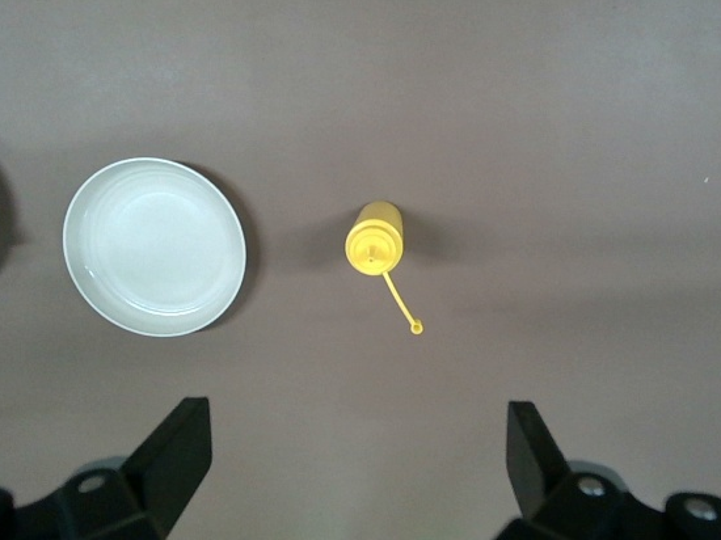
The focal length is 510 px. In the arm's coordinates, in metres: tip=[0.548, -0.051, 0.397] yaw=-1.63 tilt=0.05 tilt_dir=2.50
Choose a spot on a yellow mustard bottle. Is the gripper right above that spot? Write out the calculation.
Yellow mustard bottle: at (374, 239)
Spot straight below the gripper: (388, 253)
Gap right in the image ≈ -0.011 m
Gap up in the image ≈ 0.011 m
Image right, in the arm's axes = (cos(yaw), sin(yaw)) = (cos(-1.63), sin(-1.63)) = (-0.059, -0.998)
Image up, in the arm's axes = (-sin(yaw), cos(yaw)) = (0.998, -0.059)
Move = gap right × image right + gap up × image up = -0.011 × (-0.059, -0.998) + 0.011 × (0.998, -0.059) = (0.012, 0.010) m
Goal = tip + move = (0.548, -0.051) + (0.012, 0.010) = (0.560, -0.041) m
Distance to move = √(0.012² + 0.010²) = 0.016 m
Lined up (within 0.02 m)? 0.016 < 0.02, so yes
